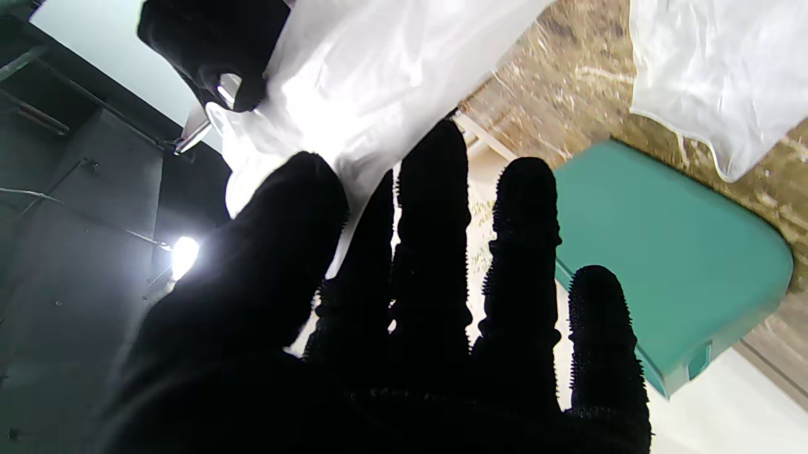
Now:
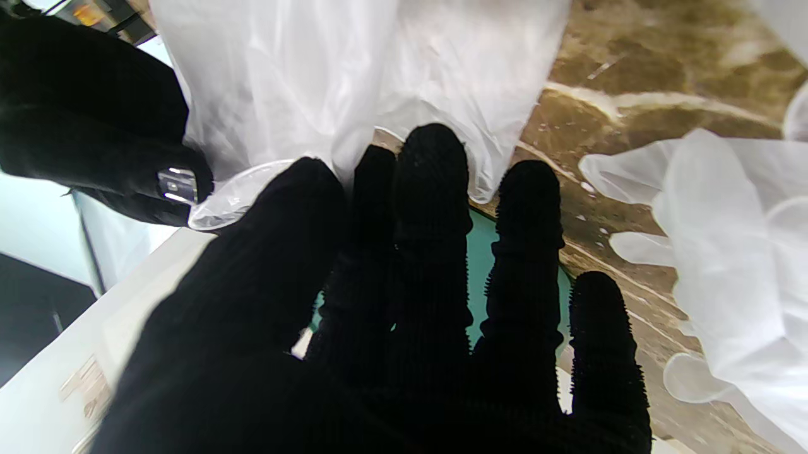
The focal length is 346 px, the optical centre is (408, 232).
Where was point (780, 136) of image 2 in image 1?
out of view
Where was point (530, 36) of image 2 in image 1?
out of view
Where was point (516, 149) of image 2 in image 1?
[778, 141]
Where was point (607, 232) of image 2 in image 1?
out of view
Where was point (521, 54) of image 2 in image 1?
out of view
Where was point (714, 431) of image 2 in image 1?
out of view
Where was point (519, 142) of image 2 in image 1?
[782, 137]
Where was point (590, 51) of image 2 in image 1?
out of view
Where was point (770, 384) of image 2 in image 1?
out of view
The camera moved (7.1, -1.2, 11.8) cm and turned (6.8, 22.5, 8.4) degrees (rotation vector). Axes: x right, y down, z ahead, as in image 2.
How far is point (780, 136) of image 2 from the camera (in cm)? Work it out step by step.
Match in image 1: out of view, so can't triangulate
Depth by eye: about 9.2 cm
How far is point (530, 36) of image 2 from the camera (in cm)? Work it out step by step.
Match in image 1: out of view, so can't triangulate
Depth by eye: about 12.2 cm
